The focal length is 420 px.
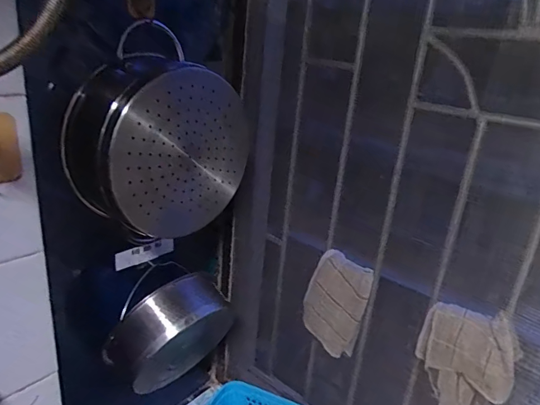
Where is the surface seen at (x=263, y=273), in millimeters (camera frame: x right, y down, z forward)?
(-15, 149, 871)

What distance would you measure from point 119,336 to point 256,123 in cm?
40.8

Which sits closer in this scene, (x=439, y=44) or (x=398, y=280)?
(x=439, y=44)

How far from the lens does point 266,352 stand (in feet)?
2.98

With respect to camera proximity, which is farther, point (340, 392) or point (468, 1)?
point (340, 392)

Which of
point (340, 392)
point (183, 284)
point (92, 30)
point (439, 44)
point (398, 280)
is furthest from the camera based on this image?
point (340, 392)

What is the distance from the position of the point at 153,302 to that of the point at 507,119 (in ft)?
1.81

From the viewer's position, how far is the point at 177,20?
0.60 m

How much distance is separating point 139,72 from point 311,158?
1.157 feet

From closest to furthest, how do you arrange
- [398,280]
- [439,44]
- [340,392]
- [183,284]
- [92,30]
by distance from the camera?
[92,30]
[439,44]
[183,284]
[398,280]
[340,392]

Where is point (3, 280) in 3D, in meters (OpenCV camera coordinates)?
(-0.255, 0.075, 0.398)

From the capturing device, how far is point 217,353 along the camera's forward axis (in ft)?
2.97

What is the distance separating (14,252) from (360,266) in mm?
534

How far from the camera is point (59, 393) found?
18.97 inches

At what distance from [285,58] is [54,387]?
0.59 metres

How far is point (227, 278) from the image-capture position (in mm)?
799

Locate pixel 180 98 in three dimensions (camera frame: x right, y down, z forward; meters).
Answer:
(-0.112, -0.130, 0.522)

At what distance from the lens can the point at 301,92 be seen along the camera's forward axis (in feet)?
2.43

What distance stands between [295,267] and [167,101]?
46.1 centimetres

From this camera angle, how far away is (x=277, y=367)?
0.91 m

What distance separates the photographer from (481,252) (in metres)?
0.61

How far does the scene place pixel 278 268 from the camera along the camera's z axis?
87.1 cm

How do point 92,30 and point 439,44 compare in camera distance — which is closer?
point 92,30
